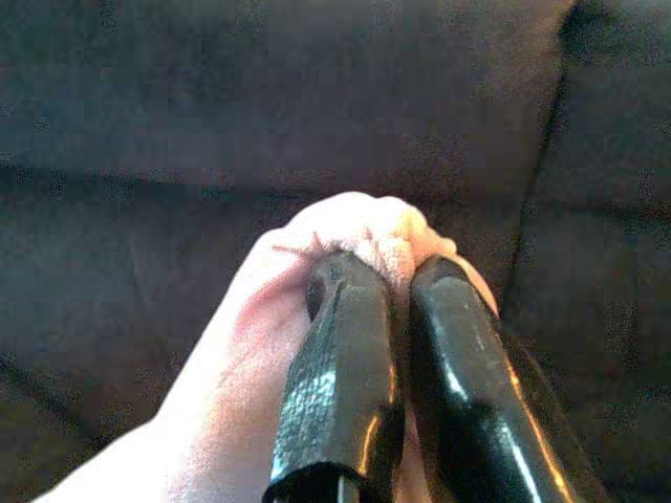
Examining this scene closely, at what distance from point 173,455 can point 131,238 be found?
37.3cm

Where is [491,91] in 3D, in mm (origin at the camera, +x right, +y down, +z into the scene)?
(127, -126, 340)

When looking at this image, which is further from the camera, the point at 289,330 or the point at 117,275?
the point at 117,275

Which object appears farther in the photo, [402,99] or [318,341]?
[402,99]

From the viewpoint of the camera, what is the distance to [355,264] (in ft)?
0.28

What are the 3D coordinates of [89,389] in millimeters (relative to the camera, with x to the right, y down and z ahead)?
(-263, 153, 450)

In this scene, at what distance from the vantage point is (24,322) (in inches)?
16.72

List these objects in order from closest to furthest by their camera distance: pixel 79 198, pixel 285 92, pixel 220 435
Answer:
pixel 220 435 → pixel 285 92 → pixel 79 198

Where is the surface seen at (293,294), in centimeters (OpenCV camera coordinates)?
(-1.0, 1.2, 10.2)

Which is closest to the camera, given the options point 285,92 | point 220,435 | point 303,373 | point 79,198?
point 303,373

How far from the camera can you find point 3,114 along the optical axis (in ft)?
1.18

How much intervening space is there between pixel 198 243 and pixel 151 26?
18.8 centimetres

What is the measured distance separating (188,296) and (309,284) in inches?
14.13

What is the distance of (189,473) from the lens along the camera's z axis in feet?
0.26

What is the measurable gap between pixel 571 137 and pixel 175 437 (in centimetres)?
40.6

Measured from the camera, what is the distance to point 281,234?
0.11m

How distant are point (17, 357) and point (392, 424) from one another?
0.52 m

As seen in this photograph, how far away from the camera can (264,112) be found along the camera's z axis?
0.34 meters

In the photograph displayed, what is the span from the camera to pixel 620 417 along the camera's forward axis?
467mm

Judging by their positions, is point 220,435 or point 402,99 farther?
point 402,99

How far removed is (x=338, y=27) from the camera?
0.32m

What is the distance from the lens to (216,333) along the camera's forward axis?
0.10 meters

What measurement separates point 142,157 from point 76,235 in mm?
113
